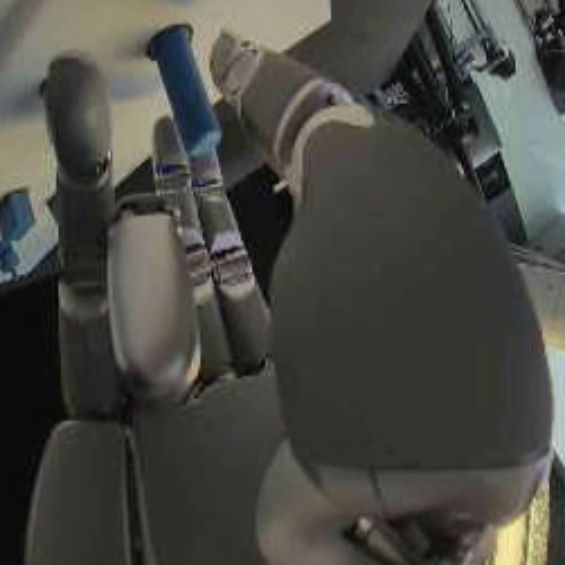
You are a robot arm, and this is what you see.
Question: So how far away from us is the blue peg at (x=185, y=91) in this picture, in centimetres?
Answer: 10 cm.

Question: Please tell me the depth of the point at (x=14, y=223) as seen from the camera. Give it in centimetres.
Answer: 13 cm.

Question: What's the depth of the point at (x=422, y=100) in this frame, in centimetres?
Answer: 53 cm.

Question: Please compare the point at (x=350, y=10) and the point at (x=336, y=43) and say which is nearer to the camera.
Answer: The point at (x=350, y=10).

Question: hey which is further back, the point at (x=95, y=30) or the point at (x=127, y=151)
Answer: The point at (x=127, y=151).

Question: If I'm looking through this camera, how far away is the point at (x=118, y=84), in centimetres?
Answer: 11 cm.

